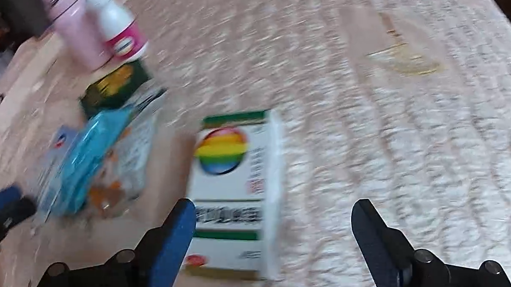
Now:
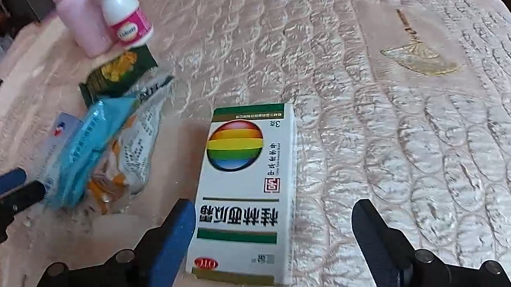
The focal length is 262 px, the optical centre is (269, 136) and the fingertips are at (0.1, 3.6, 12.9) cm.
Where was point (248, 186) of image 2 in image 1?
[235, 188]
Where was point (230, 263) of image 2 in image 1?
[219, 260]
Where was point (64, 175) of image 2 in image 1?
[66, 184]
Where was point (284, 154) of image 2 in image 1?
[269, 157]
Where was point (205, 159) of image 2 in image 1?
[195, 164]
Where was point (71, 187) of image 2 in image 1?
[73, 196]
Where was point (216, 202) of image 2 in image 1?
[206, 204]
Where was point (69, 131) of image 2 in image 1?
[69, 143]
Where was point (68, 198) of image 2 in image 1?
[70, 206]
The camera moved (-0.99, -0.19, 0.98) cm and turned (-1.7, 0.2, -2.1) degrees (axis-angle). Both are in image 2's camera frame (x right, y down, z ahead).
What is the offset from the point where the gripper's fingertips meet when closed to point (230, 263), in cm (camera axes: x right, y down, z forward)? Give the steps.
Same point in image 1: (219, 260)
Lens distortion: too large to triangulate
Depth by eye ≈ 11.5 cm
Right of the camera ≈ -1.9 cm
Down from the camera ≈ 6.2 cm
From the fingertips = (right, down, depth) - fingertips = (-1.9, 6.2, 11.5) - (0.1, 3.6, 12.9) = (-2.0, 2.6, -1.4) cm
Between the fingers? no
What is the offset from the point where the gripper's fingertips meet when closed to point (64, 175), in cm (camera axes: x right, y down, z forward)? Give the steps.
Same point in image 1: (66, 184)
Lens distortion: too large to triangulate
Depth by eye ≈ 14.8 cm
Right of the camera ≈ -15.2 cm
Down from the camera ≈ 2.9 cm
From the fingertips = (right, down, depth) - fingertips = (-15.2, 2.9, 14.8) - (0.1, 3.6, 12.9) = (-15.3, -0.7, 1.9) cm
Between the fingers? no
